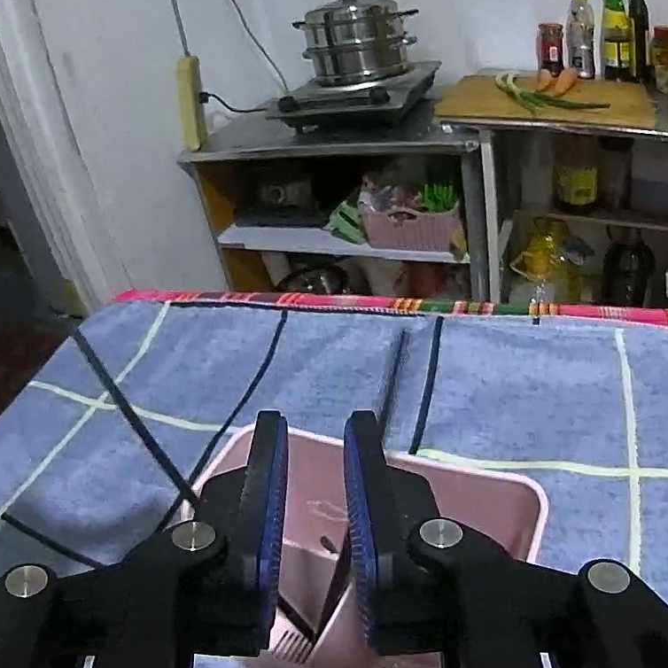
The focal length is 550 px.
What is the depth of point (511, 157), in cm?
116.8
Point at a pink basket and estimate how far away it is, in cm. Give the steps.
Position in the image: (385, 228)
Opposite edges: (365, 232), (460, 226)
Apparent span = sqrt((460 - 365)^2 + (232 - 226)^2) = 95 px
Actual span ≈ 21.8 cm
Depth = focal length * actual span / apparent span = 550 * 21.8 / 95 = 126.2 cm
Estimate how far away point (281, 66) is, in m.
1.60
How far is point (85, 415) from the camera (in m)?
0.50
